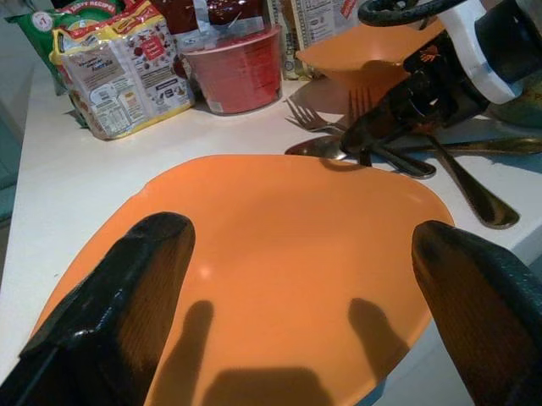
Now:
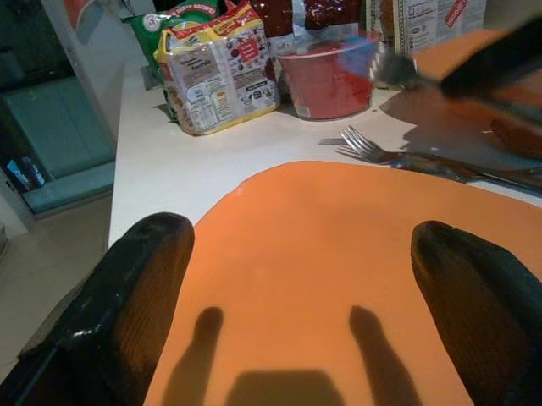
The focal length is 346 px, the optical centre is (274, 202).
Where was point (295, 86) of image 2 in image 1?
[205, 82]
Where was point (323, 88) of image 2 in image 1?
[231, 82]
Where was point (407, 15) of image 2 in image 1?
[305, 8]
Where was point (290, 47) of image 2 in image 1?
[196, 43]
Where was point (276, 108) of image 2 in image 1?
[191, 106]
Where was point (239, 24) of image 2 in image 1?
[139, 22]
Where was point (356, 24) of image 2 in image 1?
[260, 18]
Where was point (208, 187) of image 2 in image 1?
[119, 192]
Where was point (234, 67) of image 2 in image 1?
[139, 66]
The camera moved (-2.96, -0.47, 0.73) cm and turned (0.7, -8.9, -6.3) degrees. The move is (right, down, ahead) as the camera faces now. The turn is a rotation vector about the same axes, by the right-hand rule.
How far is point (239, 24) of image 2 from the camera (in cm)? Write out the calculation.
Same point in image 1: (139, 22)
Lens distortion: small
With the camera's turn undone = (139, 22) rotated by (-0.7, 8.9, 6.3) degrees = (217, 25)
Disparity in x = 217 - 239 = -22 px
Pixels from centre = 217 - 274 = -57 px
Depth = (focal length * move right - pixels from centre * move ahead) / disparity = (346 * (-2.96) - (-57) * 0.73) / (-22) = (-1024.16 - (-41.61)) / (-22) = -982.55 / (-22) = 44.7 cm
